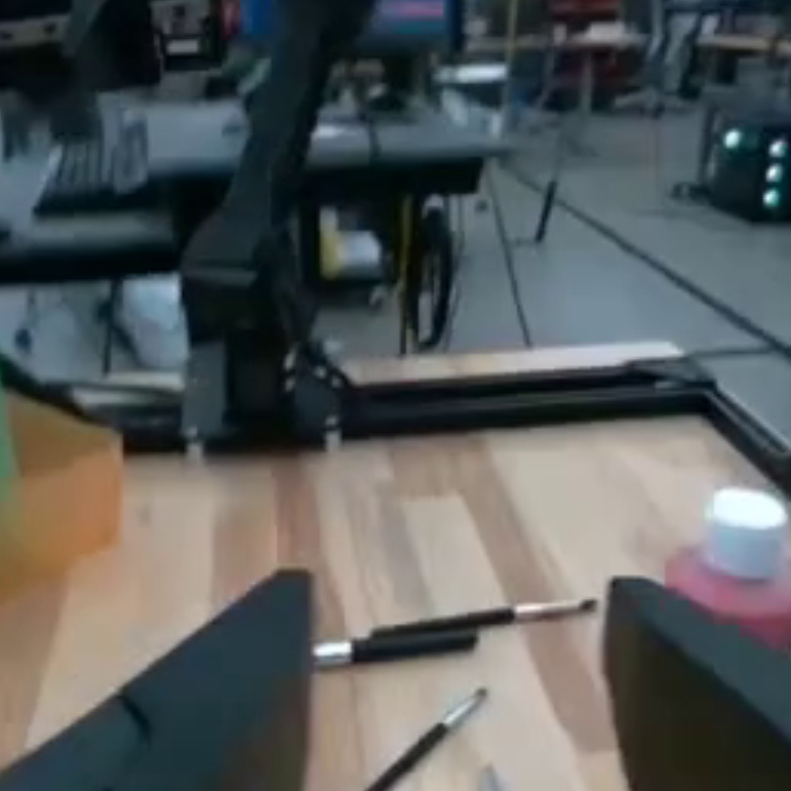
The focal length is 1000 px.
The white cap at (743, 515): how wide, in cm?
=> Something like 2.6 centimetres.
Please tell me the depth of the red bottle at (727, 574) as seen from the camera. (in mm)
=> That's 355 millimetres.
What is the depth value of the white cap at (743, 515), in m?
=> It's 0.351 metres away.
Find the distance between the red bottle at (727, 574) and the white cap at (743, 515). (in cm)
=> It comes to 2.2 centimetres.
